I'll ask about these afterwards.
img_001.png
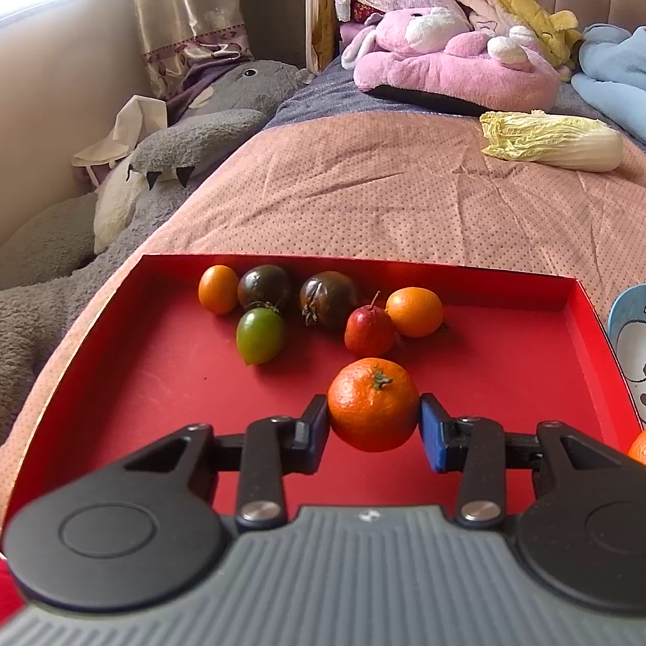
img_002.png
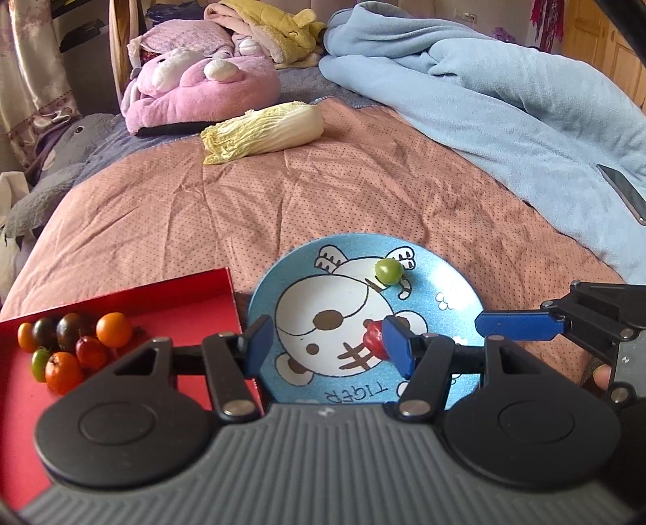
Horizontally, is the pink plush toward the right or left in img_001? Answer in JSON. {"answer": "right"}
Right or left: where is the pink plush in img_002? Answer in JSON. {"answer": "left"}
